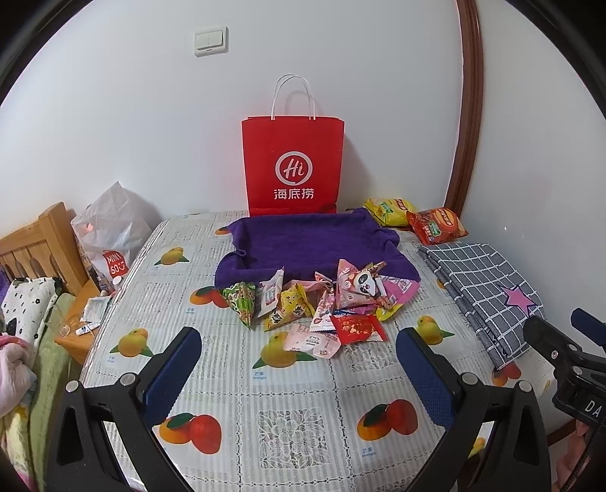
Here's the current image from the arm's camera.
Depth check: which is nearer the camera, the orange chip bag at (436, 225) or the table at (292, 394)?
The table is closer.

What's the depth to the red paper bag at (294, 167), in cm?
Around 50.3 cm.

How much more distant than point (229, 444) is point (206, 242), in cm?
33.1 cm.

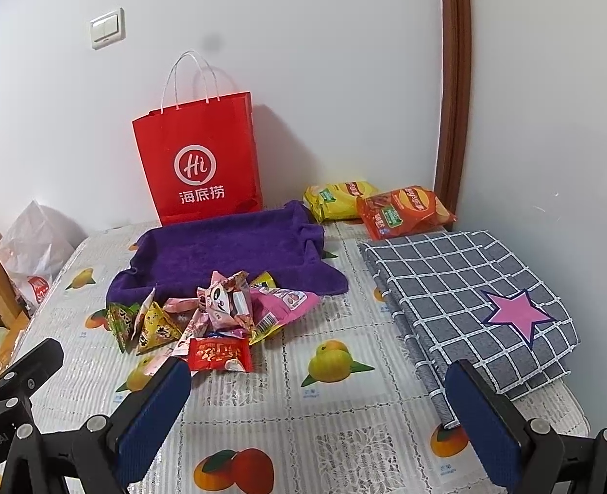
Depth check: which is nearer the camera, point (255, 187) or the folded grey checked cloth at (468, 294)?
The folded grey checked cloth at (468, 294) is closer.

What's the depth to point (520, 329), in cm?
Around 30.8 cm.

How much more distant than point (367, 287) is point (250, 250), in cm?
9.8 cm.

